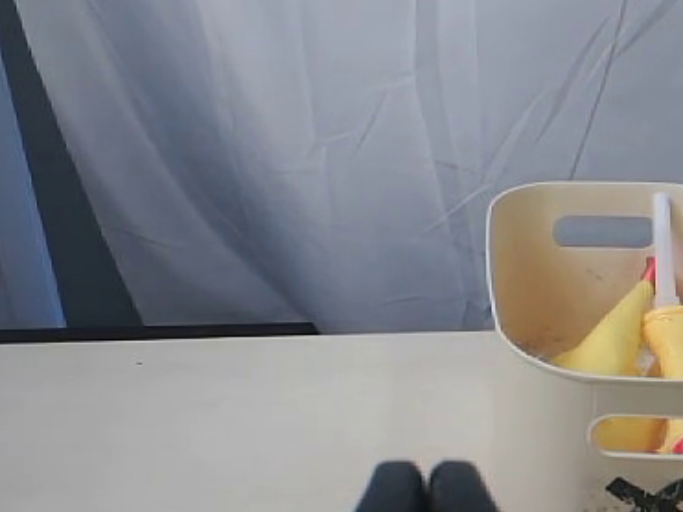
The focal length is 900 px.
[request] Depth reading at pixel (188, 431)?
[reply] about 63.8 centimeters
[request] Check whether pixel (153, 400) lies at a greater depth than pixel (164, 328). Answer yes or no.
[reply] no
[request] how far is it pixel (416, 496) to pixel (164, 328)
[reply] about 100.2 centimeters
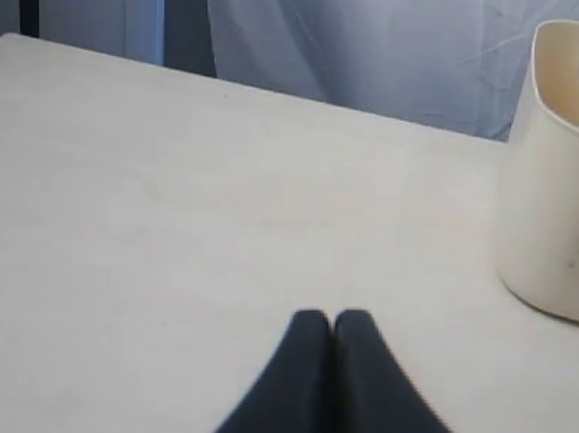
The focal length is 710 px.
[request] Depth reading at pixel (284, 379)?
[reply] about 9.3 centimeters
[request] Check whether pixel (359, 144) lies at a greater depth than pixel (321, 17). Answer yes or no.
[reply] no
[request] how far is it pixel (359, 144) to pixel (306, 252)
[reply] about 17.9 centimeters
